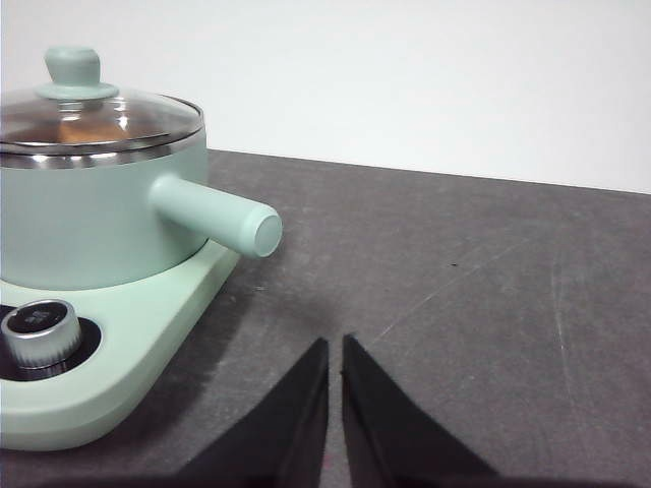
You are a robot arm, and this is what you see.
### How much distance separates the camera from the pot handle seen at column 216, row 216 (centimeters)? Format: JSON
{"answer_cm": 25.9}

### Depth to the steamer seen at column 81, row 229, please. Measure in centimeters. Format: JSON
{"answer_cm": 27.2}

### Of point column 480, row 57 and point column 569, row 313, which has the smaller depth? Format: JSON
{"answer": "point column 569, row 313"}

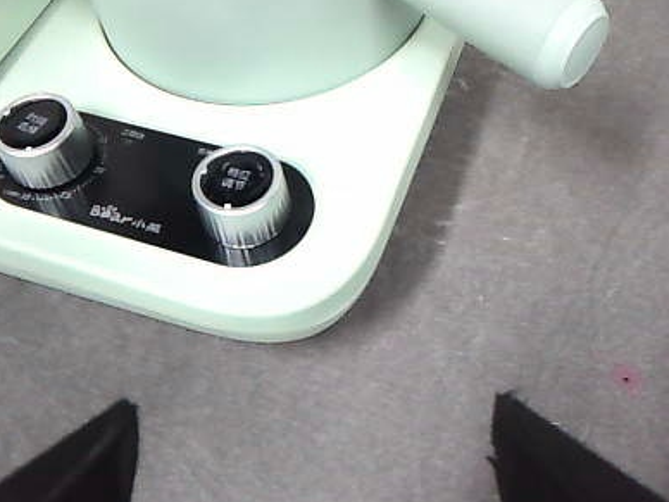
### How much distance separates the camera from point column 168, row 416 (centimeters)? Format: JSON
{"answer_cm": 30.6}

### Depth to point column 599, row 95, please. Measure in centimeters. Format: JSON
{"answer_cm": 38.3}

